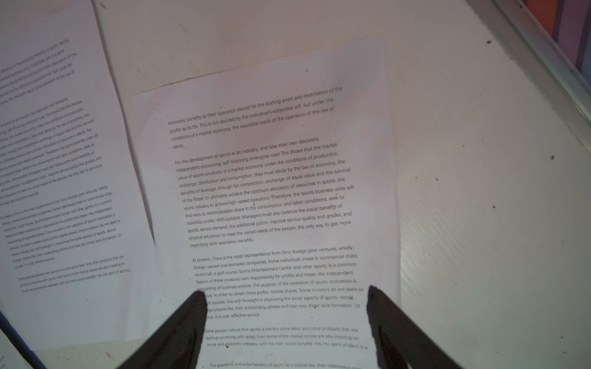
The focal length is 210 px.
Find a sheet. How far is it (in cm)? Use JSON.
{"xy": [265, 150], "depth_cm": 16.9}
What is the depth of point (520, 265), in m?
0.15
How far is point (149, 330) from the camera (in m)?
0.20
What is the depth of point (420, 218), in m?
0.16
